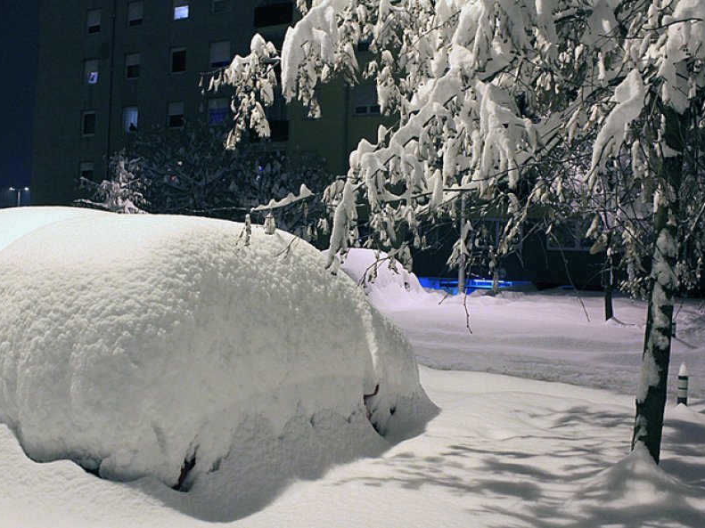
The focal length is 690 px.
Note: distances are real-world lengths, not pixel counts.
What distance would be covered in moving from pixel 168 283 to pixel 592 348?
11.4m

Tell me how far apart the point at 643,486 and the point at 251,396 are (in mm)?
2775

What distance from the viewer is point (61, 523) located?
405cm

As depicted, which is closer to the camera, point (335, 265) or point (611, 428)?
point (335, 265)

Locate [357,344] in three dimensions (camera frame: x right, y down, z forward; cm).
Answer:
(4, 70, 602)

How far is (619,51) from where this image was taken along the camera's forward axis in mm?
4855

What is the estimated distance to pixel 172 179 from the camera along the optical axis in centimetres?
2922

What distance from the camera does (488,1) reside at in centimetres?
344

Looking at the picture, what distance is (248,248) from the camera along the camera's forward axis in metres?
5.45

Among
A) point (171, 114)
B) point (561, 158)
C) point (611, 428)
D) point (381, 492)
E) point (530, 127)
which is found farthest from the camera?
point (171, 114)

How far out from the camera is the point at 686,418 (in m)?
7.79

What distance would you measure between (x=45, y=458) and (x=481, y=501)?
294cm

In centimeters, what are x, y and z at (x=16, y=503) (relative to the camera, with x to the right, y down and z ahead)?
(-209, 149, 422)

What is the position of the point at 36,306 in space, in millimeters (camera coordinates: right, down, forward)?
(-2179, 295, 4670)

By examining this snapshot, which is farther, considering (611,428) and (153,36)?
(153,36)

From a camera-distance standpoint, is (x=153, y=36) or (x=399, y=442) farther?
(x=153, y=36)

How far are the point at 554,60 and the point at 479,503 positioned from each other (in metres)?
2.93

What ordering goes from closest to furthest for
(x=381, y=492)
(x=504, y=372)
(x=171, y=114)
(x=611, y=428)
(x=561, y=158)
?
1. (x=381, y=492)
2. (x=561, y=158)
3. (x=611, y=428)
4. (x=504, y=372)
5. (x=171, y=114)

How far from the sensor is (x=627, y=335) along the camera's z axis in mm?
16055

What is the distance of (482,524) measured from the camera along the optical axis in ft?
14.2

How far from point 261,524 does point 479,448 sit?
2502 mm

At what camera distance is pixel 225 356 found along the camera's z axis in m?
4.80

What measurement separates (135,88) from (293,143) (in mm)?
11178
